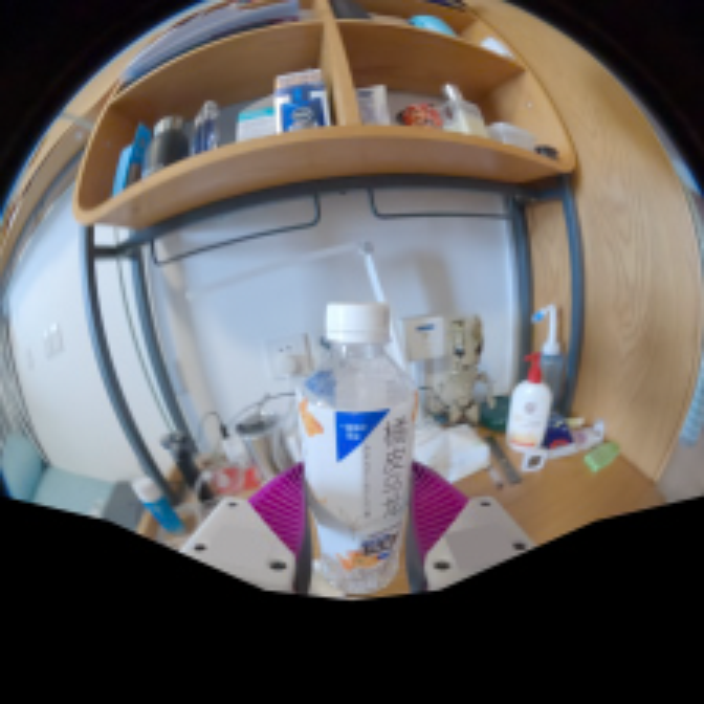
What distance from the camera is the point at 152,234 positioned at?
0.323 metres

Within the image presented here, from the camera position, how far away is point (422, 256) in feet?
1.735

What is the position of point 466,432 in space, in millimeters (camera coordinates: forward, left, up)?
(431, -195, -141)

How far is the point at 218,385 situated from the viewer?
53.7 cm

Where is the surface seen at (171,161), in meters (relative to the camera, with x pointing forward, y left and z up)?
(0.227, 0.240, 0.248)

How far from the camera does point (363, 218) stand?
0.492m

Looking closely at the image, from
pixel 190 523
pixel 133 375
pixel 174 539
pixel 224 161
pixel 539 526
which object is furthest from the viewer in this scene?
pixel 133 375

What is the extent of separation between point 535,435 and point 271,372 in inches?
20.63

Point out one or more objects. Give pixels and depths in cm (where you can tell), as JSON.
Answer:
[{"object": "red cap", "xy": [532, 372], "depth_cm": 38.1}, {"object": "clear plastic water bottle", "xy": [356, 441]}, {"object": "figurine", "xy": [460, 369], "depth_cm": 44.6}, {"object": "wooden desk", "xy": [583, 488]}, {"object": "wooden shelf", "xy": [331, 158], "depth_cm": 28.4}]

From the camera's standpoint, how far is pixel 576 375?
42.2cm

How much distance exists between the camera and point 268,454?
0.430m

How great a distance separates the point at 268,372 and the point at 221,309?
0.528 feet

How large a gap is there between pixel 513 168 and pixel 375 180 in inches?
9.06

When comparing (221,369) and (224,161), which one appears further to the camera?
(221,369)

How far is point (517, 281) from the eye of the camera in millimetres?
547

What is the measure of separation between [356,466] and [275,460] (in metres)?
0.396

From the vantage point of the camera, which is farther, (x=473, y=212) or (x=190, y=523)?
(x=473, y=212)

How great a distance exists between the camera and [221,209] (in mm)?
341
